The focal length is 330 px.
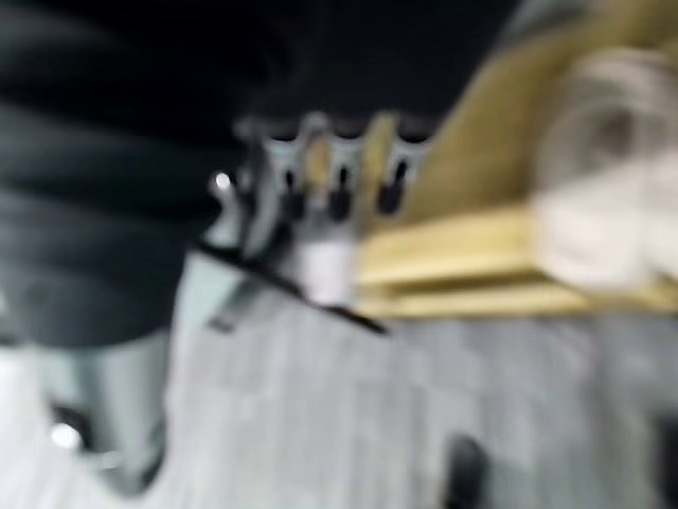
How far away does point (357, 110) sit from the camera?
0.370ft

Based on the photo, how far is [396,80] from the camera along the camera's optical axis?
105 mm

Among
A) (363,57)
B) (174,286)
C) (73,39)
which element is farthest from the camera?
(174,286)

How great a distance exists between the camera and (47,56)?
2.78 inches

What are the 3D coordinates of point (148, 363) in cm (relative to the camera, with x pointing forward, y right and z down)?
(16.1, -8.3, 4.4)

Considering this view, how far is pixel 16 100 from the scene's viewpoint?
2.97 inches

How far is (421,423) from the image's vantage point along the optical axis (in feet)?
2.40

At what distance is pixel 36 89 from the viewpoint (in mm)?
75

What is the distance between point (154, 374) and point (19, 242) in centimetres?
9.2

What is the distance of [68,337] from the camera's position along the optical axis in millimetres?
100

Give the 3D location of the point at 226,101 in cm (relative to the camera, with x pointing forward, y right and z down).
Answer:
(8.9, -2.6, -4.5)

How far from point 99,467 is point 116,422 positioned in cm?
3.4

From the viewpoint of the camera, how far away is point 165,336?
0.531ft

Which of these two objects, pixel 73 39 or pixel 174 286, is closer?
pixel 73 39

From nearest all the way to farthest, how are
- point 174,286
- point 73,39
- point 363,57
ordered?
point 73,39, point 363,57, point 174,286

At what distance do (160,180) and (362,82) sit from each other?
0.224 ft

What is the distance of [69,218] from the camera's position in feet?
0.32

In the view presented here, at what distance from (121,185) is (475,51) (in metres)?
0.11

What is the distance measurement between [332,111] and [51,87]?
0.07m

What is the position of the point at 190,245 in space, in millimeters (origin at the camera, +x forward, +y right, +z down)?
(129, -51, -10)

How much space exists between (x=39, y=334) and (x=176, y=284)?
1.93 inches

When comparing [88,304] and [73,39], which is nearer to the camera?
[73,39]

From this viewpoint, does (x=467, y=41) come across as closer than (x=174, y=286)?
Yes
